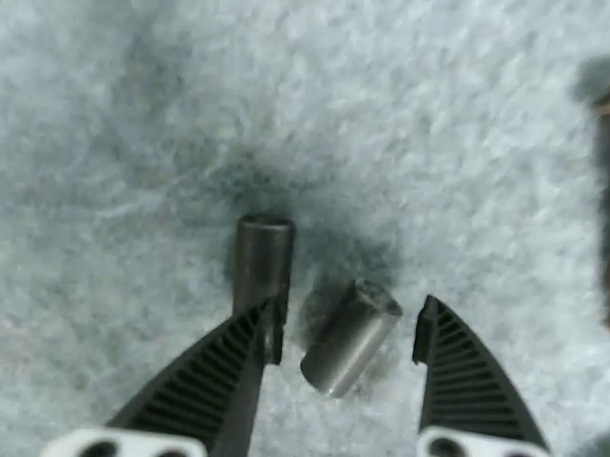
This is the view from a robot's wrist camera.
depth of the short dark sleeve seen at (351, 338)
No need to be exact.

Approximately 13 cm

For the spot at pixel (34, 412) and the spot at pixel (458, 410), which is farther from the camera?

The spot at pixel (34, 412)

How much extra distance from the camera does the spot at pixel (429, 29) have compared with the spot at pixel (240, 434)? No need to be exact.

Approximately 3 cm

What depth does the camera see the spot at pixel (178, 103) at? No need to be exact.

Approximately 14 cm

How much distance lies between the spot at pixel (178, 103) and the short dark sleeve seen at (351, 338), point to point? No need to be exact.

Approximately 9 cm

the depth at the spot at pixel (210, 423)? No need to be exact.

Approximately 8 cm

